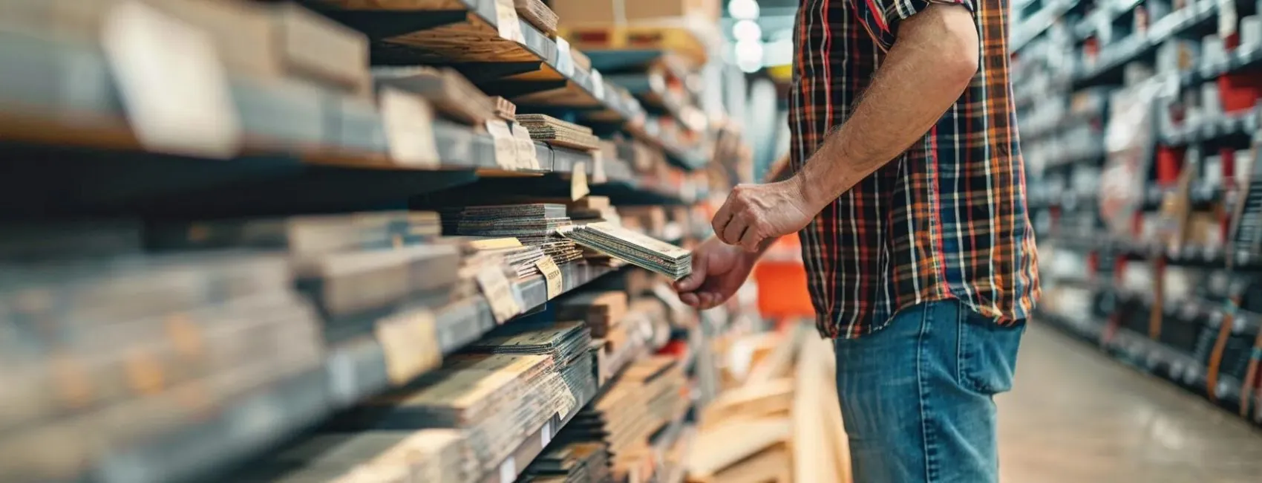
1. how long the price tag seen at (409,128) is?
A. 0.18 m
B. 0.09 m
B. 0.09 m
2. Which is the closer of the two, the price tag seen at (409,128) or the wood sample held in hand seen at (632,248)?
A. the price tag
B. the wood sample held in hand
A. the price tag
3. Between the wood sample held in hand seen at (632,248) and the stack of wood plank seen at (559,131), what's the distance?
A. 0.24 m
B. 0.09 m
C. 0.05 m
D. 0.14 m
A. 0.24 m
